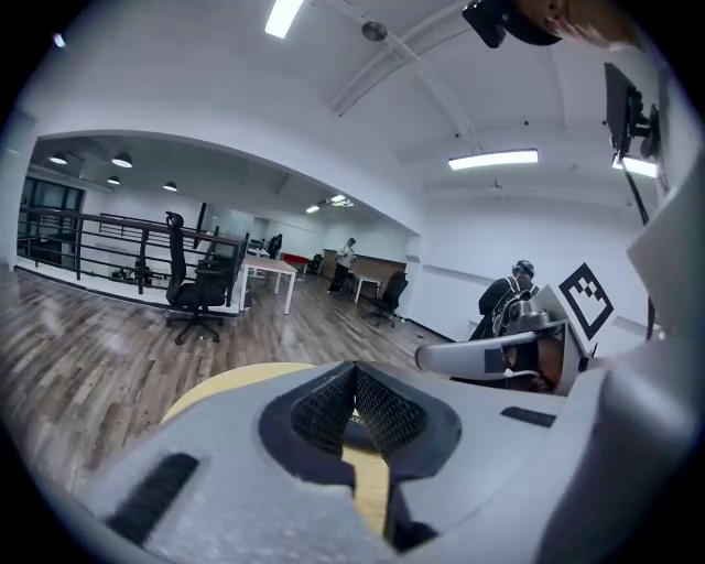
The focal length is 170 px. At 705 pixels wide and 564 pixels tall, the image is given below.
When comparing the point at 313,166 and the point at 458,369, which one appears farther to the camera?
the point at 313,166

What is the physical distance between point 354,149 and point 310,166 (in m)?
0.93

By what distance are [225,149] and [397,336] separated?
3812mm

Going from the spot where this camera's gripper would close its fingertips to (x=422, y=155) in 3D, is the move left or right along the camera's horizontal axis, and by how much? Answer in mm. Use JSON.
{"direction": "right", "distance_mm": 1274}

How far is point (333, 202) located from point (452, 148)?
3.71m

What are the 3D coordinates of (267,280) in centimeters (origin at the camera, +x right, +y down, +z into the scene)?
(-239.0, 0.8, 431.7)

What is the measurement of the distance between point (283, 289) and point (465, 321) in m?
4.13

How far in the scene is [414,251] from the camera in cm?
376.5

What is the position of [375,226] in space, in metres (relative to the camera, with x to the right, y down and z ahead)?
(0.716, -1.772, 5.308)

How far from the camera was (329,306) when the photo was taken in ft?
11.76

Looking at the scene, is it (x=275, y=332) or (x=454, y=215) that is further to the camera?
(x=454, y=215)

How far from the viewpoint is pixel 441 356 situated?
12.9cm

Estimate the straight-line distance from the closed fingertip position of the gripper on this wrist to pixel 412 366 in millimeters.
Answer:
2273

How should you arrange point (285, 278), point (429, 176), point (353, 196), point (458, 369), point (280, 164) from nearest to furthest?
point (458, 369)
point (280, 164)
point (353, 196)
point (429, 176)
point (285, 278)

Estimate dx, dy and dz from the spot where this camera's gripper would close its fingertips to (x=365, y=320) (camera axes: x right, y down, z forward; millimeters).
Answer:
(233, 763, 3219)

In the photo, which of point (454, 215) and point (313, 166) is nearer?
point (313, 166)

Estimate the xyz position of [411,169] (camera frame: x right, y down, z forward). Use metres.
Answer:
(1.222, -2.342, 3.023)

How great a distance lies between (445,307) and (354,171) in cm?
319.5

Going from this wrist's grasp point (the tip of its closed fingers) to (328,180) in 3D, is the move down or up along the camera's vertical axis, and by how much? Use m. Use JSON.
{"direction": "up", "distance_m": 1.537}

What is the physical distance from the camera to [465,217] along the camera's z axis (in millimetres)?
3049

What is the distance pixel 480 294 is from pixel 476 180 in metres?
2.24

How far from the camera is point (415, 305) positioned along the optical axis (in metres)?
3.85

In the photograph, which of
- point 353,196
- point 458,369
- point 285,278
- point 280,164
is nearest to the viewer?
point 458,369

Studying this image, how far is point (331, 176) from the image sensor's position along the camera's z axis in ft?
7.39

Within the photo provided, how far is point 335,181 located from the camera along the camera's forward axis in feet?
7.56

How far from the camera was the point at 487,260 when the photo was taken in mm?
2643

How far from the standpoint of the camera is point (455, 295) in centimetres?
313.3
